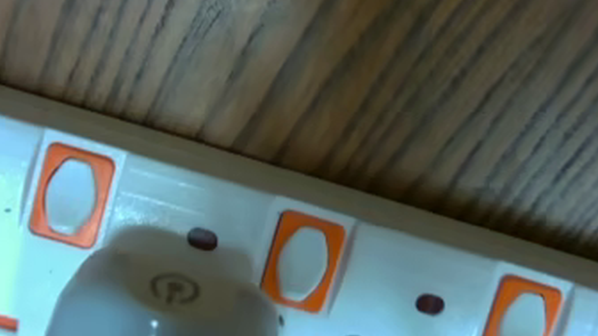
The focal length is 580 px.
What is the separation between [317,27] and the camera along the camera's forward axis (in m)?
0.136

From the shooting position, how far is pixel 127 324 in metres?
0.103

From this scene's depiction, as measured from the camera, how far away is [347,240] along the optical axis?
13.2 centimetres

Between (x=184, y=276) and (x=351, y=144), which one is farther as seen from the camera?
(x=351, y=144)

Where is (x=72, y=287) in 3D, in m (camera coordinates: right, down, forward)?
(-0.044, 0.023, 0.112)

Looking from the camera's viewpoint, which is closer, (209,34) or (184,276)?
(184,276)

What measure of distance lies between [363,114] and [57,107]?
74 mm

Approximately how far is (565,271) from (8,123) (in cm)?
13.4

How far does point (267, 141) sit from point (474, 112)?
0.051 meters

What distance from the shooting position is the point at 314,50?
5.43 inches

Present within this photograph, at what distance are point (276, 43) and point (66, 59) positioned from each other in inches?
2.02

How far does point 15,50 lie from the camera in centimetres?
14.3

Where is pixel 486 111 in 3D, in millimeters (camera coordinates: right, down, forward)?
(46, -14, 140)

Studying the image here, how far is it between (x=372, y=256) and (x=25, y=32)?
98mm

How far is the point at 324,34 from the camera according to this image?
0.448 feet

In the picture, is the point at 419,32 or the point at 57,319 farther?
the point at 419,32

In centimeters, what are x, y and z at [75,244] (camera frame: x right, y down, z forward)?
(-5.0, 1.7, 13.1)

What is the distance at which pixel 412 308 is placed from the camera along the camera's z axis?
13.3cm

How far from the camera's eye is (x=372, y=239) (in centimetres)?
13.1

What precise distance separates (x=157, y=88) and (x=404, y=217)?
6.8 centimetres

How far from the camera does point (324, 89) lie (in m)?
0.141
